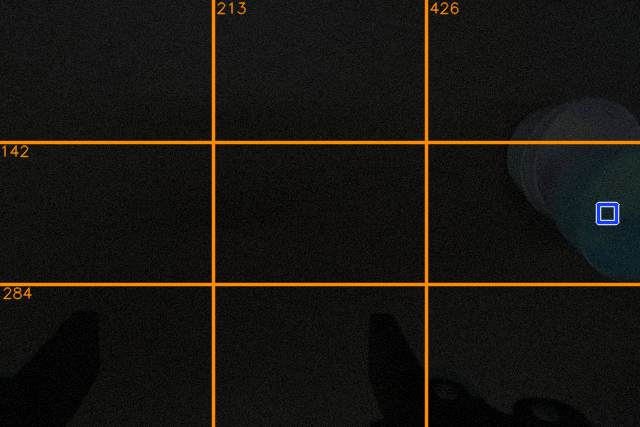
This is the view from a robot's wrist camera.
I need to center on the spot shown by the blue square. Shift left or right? Right.
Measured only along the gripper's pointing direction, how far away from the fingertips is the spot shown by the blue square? ~205 mm.
